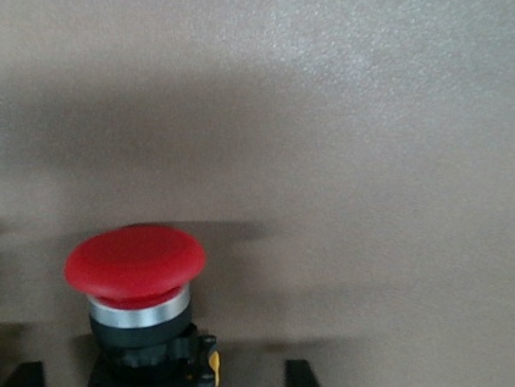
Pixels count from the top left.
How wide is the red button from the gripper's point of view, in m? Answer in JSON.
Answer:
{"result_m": 0.040}
